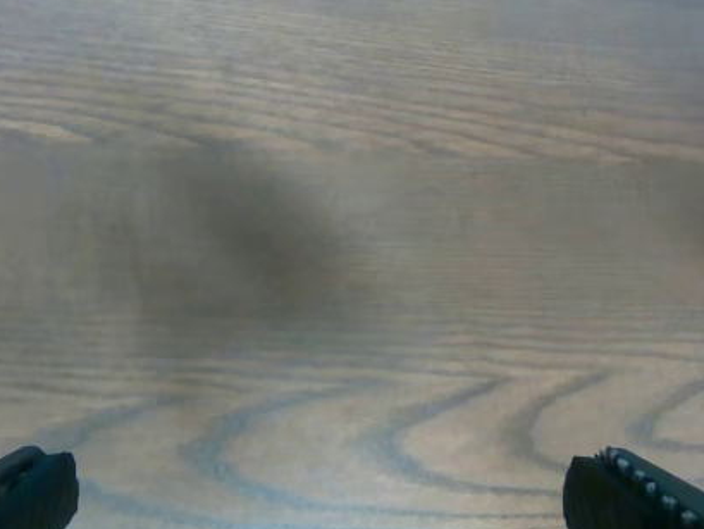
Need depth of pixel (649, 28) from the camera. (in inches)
22.4 in.
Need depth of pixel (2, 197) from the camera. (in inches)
14.1 in.
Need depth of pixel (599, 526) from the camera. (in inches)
3.7 in.
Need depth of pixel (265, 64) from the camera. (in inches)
17.6 in.
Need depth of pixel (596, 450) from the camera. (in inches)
15.2 in.
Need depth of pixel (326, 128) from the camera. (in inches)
17.2 in.
